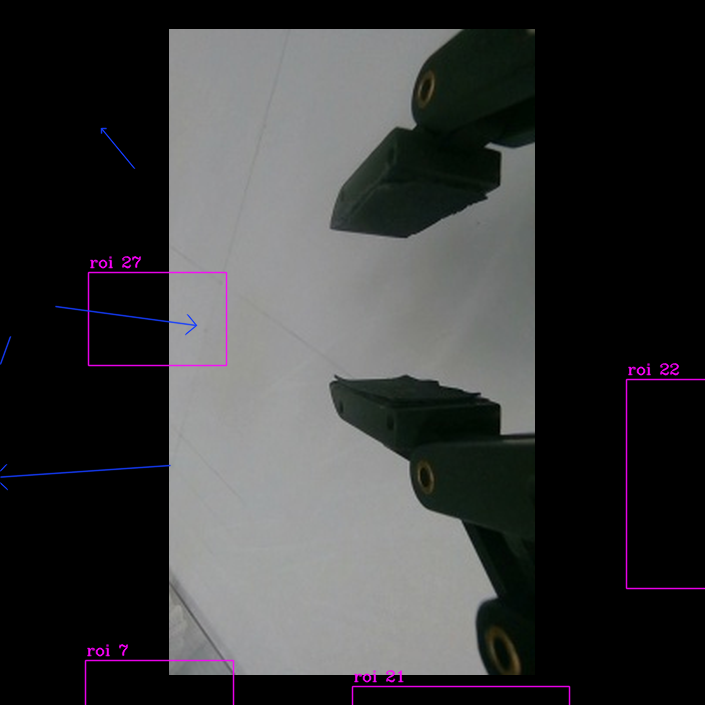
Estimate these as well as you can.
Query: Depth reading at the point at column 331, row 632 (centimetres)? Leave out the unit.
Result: 21.9
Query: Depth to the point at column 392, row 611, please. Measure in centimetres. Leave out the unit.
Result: 19.3
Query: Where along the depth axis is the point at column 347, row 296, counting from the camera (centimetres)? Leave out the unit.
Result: 18.0
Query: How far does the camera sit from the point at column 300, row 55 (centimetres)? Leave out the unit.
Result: 17.4
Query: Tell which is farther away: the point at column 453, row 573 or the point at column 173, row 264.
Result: point at column 173, row 264
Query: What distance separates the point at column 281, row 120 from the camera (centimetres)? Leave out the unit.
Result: 18.6
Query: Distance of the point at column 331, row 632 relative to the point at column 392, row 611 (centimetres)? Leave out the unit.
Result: 5.0
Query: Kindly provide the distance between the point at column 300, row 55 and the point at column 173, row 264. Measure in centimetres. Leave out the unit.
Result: 14.8
